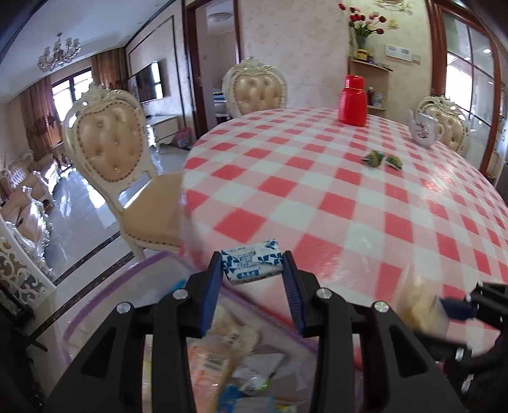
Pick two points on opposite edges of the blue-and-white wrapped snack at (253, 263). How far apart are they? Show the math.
True size: about 2.3 cm
Opposite edges: (249, 245), (257, 280)
Apparent size = sqrt((257 - 249)^2 + (280 - 245)^2) = 36 px
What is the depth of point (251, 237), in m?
0.253
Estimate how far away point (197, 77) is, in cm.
213.2
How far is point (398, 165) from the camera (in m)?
0.395
